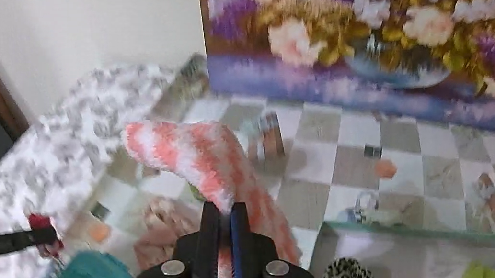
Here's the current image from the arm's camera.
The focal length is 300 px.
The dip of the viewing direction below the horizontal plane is 45°.
